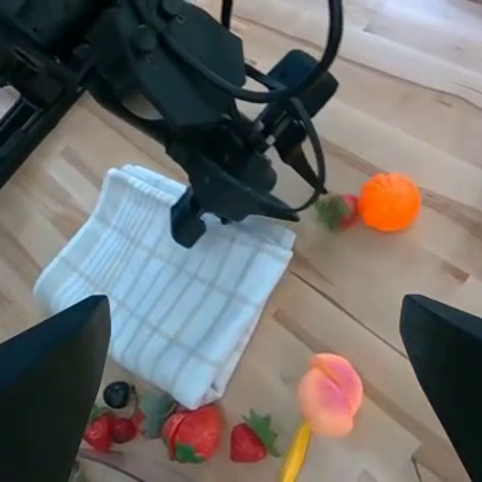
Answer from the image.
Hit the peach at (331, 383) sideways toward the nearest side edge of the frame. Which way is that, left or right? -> right
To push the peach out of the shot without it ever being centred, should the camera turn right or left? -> left
